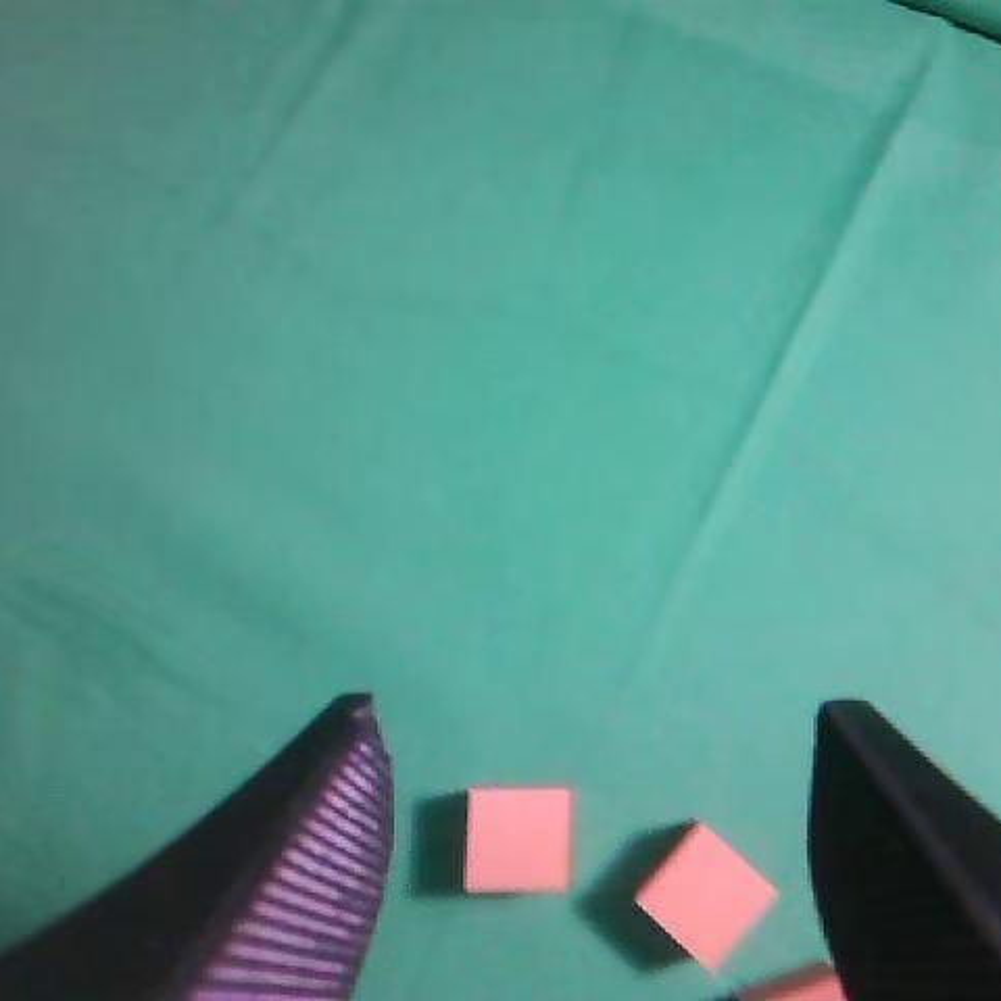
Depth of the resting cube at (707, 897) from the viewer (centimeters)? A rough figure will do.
30

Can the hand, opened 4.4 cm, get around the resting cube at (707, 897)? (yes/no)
Yes.

